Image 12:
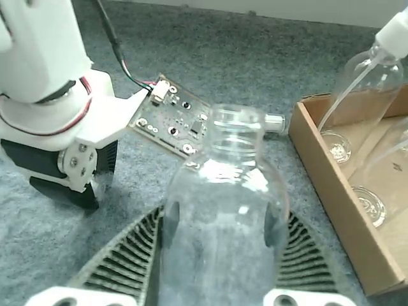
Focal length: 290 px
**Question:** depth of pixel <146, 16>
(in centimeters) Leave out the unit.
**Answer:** 40.6

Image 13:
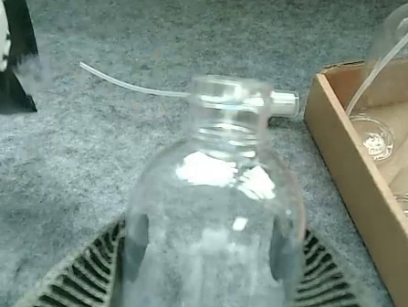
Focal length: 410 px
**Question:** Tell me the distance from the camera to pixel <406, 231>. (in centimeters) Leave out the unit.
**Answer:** 19.3

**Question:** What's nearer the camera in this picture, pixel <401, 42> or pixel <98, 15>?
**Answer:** pixel <401, 42>

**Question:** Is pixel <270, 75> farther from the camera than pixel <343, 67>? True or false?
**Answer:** true

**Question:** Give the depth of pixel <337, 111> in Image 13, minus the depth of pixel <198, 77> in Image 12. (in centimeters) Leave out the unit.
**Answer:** -9.7

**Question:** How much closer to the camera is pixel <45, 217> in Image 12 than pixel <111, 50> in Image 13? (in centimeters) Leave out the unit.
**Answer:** 9.5

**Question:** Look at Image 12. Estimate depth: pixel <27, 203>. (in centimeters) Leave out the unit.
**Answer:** 23.1

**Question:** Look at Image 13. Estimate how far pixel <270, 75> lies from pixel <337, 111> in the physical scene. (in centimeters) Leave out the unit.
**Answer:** 8.7

